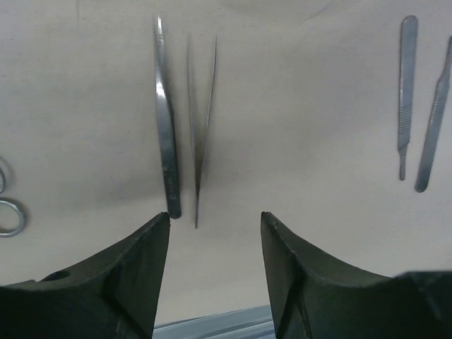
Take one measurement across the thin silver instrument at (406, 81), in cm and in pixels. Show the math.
Actual span ≈ 12.4 cm
Endpoints: (402, 179), (409, 16)
Span in the image = √((409 - 402)² + (179 - 16)²) = 163 px
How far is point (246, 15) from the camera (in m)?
0.161
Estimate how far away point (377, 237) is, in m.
0.255
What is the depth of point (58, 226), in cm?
19.1
